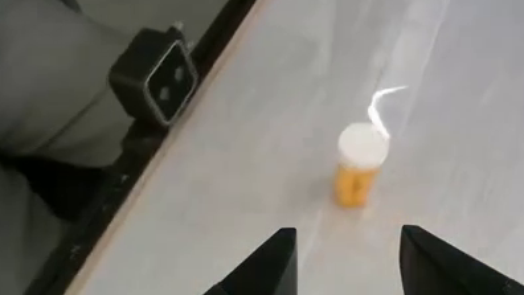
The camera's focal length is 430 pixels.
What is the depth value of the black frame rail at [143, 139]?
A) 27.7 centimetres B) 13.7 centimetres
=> A) 27.7 centimetres
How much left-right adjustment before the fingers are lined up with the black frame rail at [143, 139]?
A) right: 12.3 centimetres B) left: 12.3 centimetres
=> B) left: 12.3 centimetres
